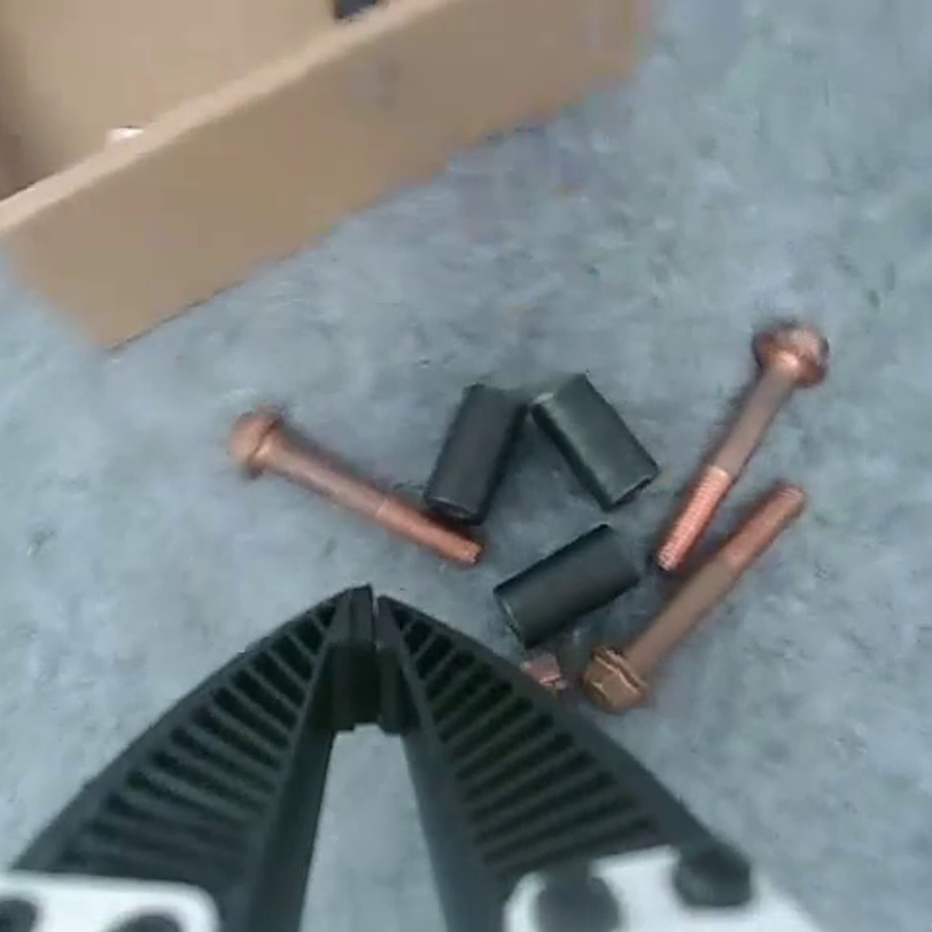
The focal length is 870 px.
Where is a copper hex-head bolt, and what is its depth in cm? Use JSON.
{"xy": [618, 674], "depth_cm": 21.1}
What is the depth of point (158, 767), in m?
0.09
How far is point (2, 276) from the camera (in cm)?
27.5
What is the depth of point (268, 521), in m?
0.24
